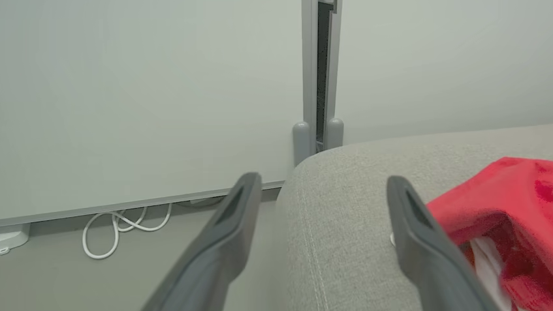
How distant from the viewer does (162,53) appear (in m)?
0.61

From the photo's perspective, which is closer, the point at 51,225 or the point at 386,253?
the point at 386,253

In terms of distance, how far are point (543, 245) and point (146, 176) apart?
0.74 m

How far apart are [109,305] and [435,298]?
0.74 m

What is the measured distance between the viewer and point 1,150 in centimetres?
68.1

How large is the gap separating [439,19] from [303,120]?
0.35 meters

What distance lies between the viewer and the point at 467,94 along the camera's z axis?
0.72 metres

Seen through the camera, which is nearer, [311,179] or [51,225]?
[311,179]

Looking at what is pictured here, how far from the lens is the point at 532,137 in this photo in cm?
40.4

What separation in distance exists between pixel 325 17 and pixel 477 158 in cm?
39.5

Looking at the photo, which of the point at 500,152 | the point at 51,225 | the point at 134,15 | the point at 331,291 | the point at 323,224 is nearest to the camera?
the point at 331,291

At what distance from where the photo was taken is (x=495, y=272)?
0.684 feet

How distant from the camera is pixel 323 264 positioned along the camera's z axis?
0.939 feet

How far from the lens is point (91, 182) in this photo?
0.75m

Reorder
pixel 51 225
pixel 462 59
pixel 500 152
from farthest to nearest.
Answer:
pixel 51 225
pixel 462 59
pixel 500 152

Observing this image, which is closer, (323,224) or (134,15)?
(323,224)

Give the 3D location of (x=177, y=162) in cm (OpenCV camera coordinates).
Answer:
(-21.8, 1.7, 74.5)

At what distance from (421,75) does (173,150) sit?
1.879ft

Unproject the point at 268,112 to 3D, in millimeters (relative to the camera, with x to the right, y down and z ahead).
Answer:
(-17, -93, 703)

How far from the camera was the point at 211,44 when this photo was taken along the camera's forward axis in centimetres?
61.3

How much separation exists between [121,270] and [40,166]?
26.9cm

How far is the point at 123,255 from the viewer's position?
760 mm

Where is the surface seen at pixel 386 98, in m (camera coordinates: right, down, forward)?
(0.253, -0.132, 0.713)
